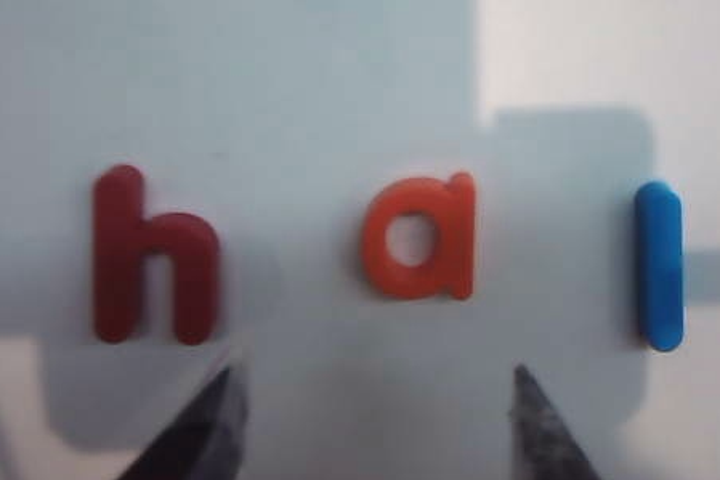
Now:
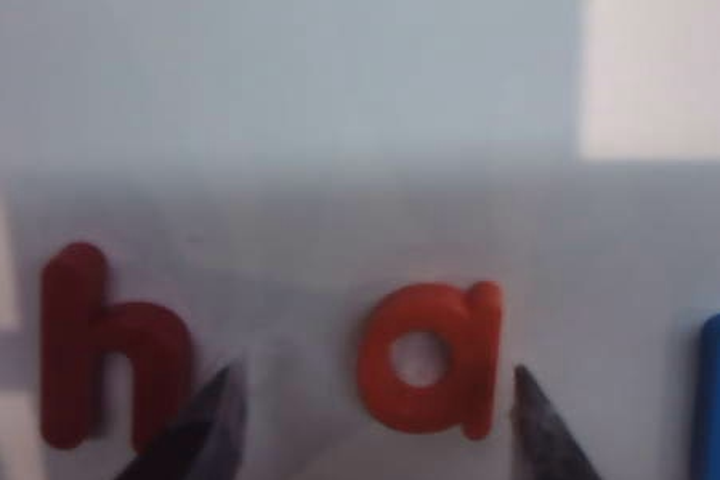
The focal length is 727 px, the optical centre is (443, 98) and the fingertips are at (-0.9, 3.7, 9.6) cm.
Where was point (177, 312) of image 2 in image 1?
[206, 219]
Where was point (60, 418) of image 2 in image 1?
[108, 317]
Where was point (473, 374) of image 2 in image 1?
[457, 246]
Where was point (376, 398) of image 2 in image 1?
[378, 273]
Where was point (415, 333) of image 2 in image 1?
[408, 215]
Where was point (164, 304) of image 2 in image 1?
[195, 213]
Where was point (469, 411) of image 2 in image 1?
[455, 279]
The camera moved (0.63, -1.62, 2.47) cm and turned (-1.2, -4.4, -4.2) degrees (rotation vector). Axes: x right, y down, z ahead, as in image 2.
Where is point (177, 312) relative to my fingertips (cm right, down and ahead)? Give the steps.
Match in image 1: (206, 219)
Lens distortion: small
Without the rotation = (206, 219) rotated by (1.2, 4.4, 4.2) degrees = (260, 186)
Shift in y = 186 − 312 = -126 px
Pixels from centre = 186 − 98 = 88 px
Depth = (focal length × move down − pixels from centre × move ahead) ÷ shift = (727 × (-1.62) − 88 × 2.47) ÷ (-126) = (-1177.74 − 217.36) ÷ (-126) = -1395.1 ÷ (-126) = 11.1 cm
Right of the camera = (x − centre x) × depth ÷ focal length = (177 − 443) × 11.1 ÷ 727 = -4.1 cm
Down from the camera = (y − centre y) × depth ÷ focal length = (312 − 98) × 11.1 ÷ 727 = 3.3 cm
From the fingertips = (right, down, depth) − fingertips = (-4.1, 3.3, 11.1) − (-0.9, 3.7, 9.6) = (-3.2, -0.4, 1.5) cm
If I closed now, would that point be between the fingertips? maybe
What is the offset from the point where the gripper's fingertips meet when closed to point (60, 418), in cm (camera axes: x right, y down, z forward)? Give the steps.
Match in image 1: (108, 317)
Lens distortion: small
Without the rotation = (108, 317) rotated by (1.2, 4.4, 4.2) degrees = (161, 272)
Shift in y = 272 − 418 = -146 px
Pixels from centre = 272 − 98 = 174 px
Depth = (focal length × move down − pixels from centre × move ahead) ÷ shift = (727 × (-1.62) − 174 × 2.47) ÷ (-146) = (-1177.74 − 429.78) ÷ (-146) = -1607.52 ÷ (-146) = 11.0 cm
Right of the camera = (x − centre x) × depth ÷ focal length = (60 − 443) × 11.0 ÷ 727 = -5.8 cm
Down from the camera = (y − centre y) × depth ÷ focal length = (418 − 98) × 11.0 ÷ 727 = 4.8 cm
From the fingertips = (right, down, depth) − fingertips = (-5.8, 4.8, 11.0) − (-0.9, 3.7, 9.6) = (-4.9, 1.1, 1.4) cm
If I closed now, would that point be between the fingertips? maybe
